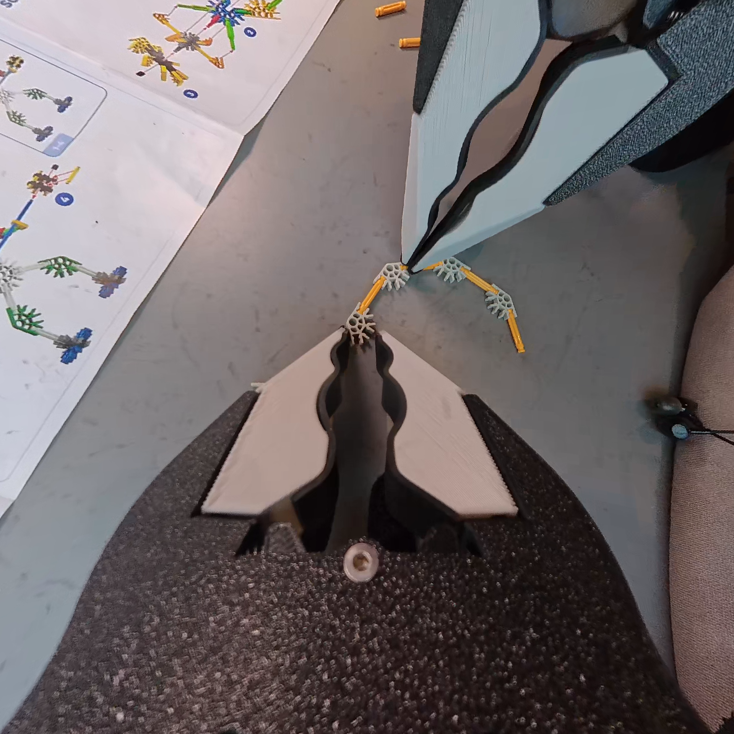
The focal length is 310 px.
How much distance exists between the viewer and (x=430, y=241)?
0.147 meters

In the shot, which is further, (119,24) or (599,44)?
(119,24)

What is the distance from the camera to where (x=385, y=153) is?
18.4 cm

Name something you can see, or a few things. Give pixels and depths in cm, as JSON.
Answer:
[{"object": "white instruction sheet", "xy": [119, 166], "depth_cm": 14.9}, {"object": "free yellow rod", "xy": [515, 332], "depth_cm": 17.3}, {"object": "grey fan-shaped connector", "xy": [360, 326], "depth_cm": 15.6}]

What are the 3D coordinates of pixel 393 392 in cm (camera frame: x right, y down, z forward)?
(0.9, 0.9, 10.6)

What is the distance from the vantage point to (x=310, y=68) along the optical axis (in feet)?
0.612

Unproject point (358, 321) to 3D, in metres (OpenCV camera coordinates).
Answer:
(-0.004, -0.023, 0.154)

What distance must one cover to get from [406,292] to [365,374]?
2.04 inches

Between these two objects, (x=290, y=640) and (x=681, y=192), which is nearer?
(x=290, y=640)

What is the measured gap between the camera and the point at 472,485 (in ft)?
0.227

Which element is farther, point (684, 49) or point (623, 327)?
point (623, 327)

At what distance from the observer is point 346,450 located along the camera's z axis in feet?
0.469

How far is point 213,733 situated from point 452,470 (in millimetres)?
56

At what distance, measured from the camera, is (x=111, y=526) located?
0.117m

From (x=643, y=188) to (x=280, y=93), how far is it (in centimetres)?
26.2

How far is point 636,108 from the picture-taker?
3.68 inches

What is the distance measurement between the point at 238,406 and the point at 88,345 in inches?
3.57

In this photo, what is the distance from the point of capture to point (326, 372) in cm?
10.6
